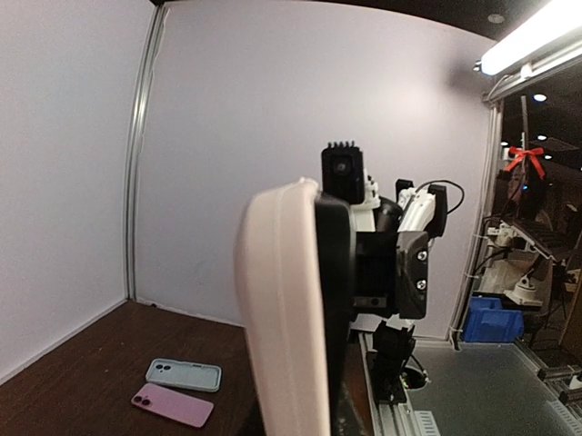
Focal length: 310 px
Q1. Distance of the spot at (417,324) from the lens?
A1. Looks like 82.3 cm.

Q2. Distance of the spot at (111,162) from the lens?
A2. Looks like 73.8 cm.

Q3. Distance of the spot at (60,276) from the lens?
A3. Looks like 57.3 cm.

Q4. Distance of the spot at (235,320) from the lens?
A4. Looks like 87.5 cm.

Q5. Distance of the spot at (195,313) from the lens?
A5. Looks like 88.9 cm.

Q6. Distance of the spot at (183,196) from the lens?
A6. Looks like 83.6 cm.

